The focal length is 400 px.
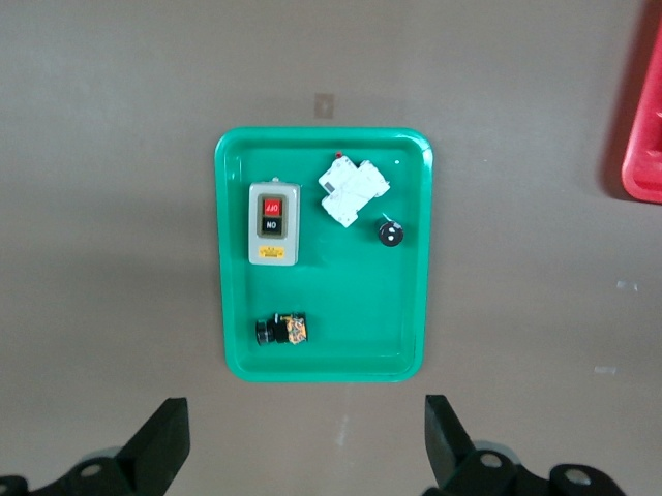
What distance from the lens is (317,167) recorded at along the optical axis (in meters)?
0.510

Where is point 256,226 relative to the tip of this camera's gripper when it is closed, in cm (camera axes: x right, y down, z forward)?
(-8.2, -9.3, 30.9)

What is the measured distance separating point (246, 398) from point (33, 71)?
1.651ft

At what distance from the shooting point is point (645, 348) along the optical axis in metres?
0.568

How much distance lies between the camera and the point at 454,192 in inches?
20.44

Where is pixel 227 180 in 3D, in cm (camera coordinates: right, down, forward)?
(-13.1, -8.8, 48.8)

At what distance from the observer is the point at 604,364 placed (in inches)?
22.55

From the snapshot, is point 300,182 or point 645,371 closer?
point 300,182

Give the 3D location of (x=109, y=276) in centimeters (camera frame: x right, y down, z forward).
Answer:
(-30.5, 3.2, 54.0)

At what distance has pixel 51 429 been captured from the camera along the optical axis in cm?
59.0

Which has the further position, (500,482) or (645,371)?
(645,371)

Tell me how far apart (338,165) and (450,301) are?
0.241 metres

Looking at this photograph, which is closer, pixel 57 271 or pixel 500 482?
pixel 500 482

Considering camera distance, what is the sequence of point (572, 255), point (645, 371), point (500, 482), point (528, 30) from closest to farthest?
point (500, 482) < point (528, 30) < point (572, 255) < point (645, 371)

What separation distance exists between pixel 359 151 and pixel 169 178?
0.807 feet

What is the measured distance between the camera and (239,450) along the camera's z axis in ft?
1.965

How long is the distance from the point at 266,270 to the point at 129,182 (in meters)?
0.208

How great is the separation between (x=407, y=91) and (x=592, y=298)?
380 millimetres

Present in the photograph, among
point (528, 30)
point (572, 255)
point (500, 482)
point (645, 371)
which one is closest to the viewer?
point (500, 482)

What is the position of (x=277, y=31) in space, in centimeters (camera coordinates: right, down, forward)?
(-6.8, -26.5, 47.7)

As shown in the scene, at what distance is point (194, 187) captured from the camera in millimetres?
515

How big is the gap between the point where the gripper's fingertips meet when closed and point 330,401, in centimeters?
44.5

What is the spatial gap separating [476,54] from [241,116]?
297 mm

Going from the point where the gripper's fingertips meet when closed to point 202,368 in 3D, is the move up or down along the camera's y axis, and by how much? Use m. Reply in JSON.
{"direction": "down", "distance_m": 0.103}

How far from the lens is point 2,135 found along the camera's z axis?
1.643ft

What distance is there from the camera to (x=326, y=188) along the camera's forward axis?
483mm

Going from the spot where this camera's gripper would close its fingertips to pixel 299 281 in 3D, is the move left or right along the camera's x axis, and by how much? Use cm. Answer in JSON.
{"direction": "left", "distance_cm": 3.7}
